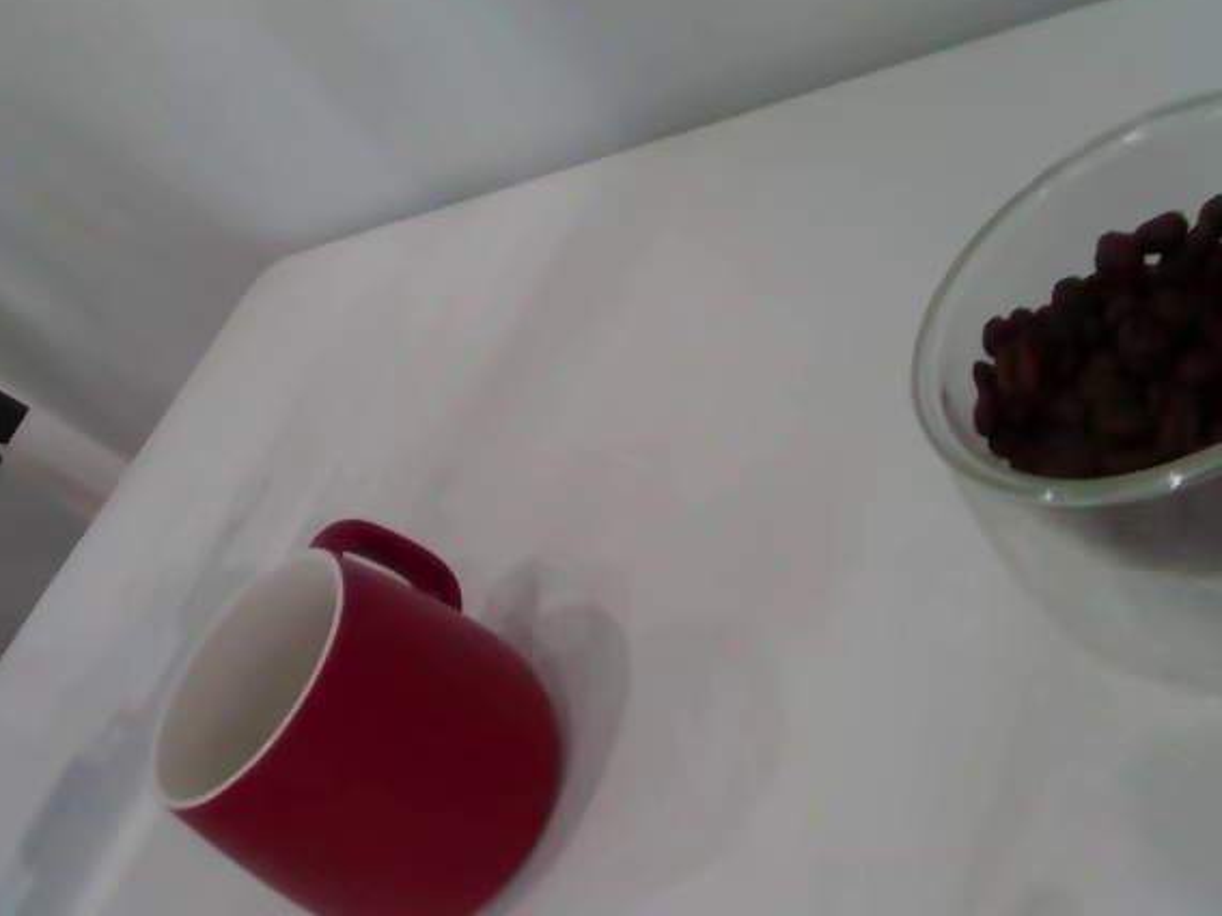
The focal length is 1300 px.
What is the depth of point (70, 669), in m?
0.696
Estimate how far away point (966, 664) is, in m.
0.282
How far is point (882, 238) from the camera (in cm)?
39.5
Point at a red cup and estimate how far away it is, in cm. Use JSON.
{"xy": [356, 742], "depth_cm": 31.2}
